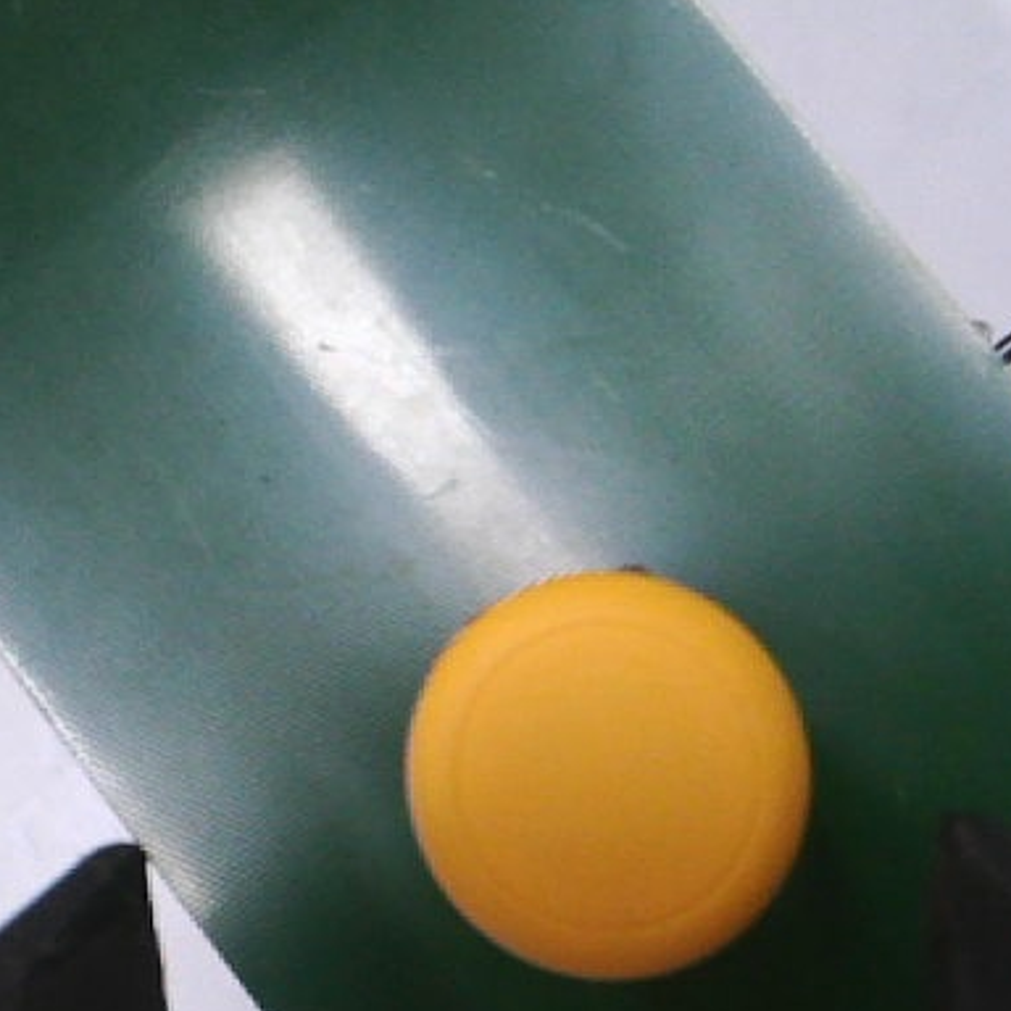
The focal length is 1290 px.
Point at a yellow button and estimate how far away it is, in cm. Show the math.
Position in the image: (606, 756)
Edges: (609, 572), (609, 978)
Size in the image = 978 − 572 = 406 px
Physical size ≈ 4.1 cm
Depth = focal length × physical size / size in the image = 1290 × 4.1 / 406 = 13.0 cm
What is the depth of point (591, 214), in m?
0.204
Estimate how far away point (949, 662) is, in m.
0.194
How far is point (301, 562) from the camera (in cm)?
20.2
